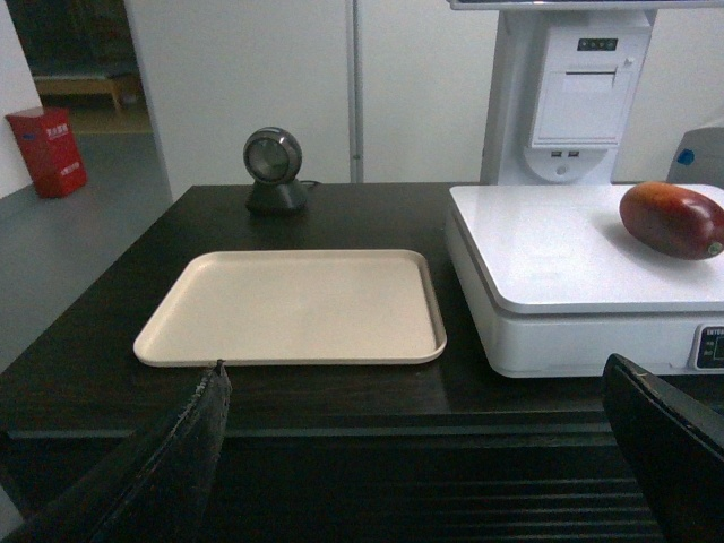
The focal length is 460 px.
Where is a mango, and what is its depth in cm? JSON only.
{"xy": [673, 221], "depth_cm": 38.7}
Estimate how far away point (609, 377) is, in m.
0.10
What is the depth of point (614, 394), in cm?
9.5
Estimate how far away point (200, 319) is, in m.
0.48
